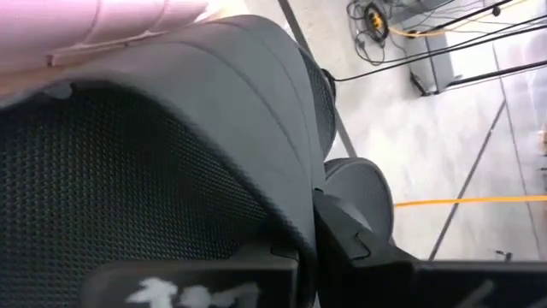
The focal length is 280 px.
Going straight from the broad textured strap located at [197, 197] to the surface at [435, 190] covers 109.3in.
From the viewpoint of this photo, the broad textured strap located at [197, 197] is 5.9in away.
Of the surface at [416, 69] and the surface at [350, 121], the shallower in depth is the surface at [350, 121].
